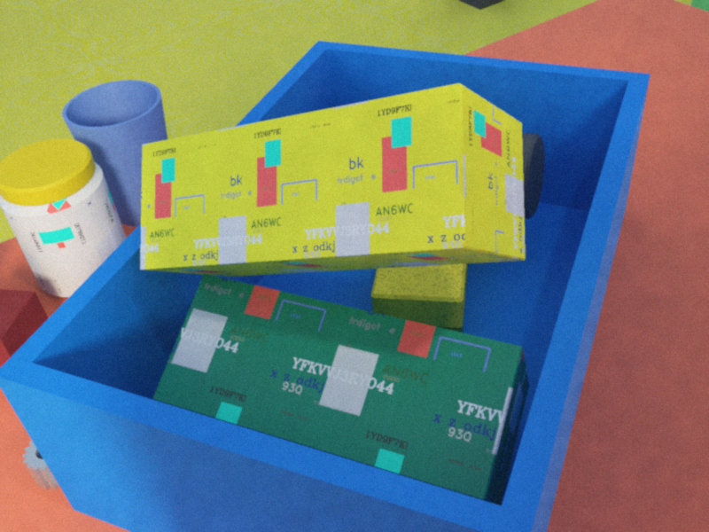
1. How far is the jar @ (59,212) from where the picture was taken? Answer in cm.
53.4 centimetres.
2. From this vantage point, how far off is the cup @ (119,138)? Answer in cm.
58.7 centimetres.
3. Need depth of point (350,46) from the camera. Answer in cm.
61.1 centimetres.
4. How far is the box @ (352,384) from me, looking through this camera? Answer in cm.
39.0 centimetres.
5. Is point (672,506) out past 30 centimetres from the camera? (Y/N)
Y.
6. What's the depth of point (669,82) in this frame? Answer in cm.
76.1 centimetres.
